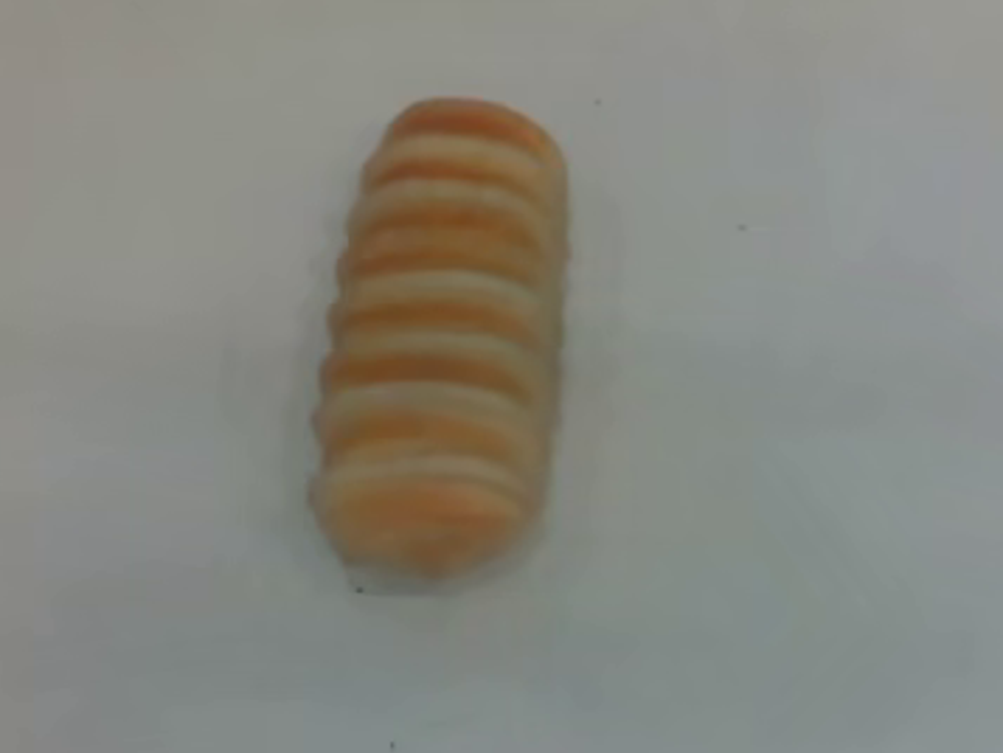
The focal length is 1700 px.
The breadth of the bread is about 6.2 centimetres.
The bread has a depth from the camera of 44.4 centimetres.
